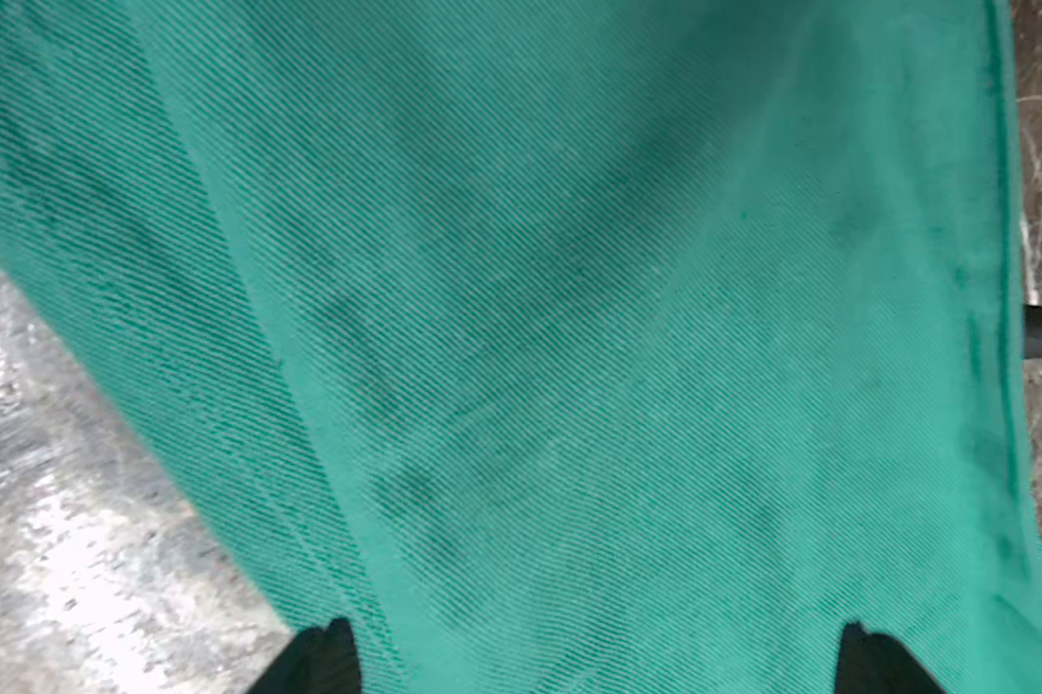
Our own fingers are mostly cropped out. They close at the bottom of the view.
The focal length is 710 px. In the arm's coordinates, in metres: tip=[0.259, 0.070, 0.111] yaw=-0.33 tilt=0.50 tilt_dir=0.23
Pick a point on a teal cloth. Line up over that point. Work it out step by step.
Teal cloth: pixel (435, 48)
Spot straight below the gripper: (466, 420)
Error right in the image ≈ -0.003 m
Error up in the image ≈ 0.079 m
Image right, in the arm's axes = (cos(yaw), sin(yaw)) = (cos(-0.33), sin(-0.33)) = (0.946, -0.324)
Image up, in the arm's axes = (-sin(yaw), cos(yaw)) = (0.324, 0.946)
Move = error right × image right + error up × image up = -0.003 × (0.946, -0.324) + 0.079 × (0.324, 0.946) = (0.023, 0.076) m
Goal = tip + move = (0.259, 0.070) + (0.023, 0.076) = (0.282, 0.146) m
Length of the move = √(0.023² + 0.076²) = 0.079 m
Lined up already (within 0.02 m)? 0.079 ≥ 0.02, so no
